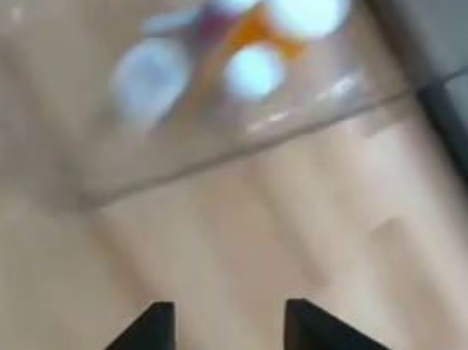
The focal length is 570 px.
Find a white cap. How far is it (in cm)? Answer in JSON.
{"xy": [254, 66], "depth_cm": 29.3}
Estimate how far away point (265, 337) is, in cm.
34.4
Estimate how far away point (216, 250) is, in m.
0.343
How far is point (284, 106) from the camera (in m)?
0.369
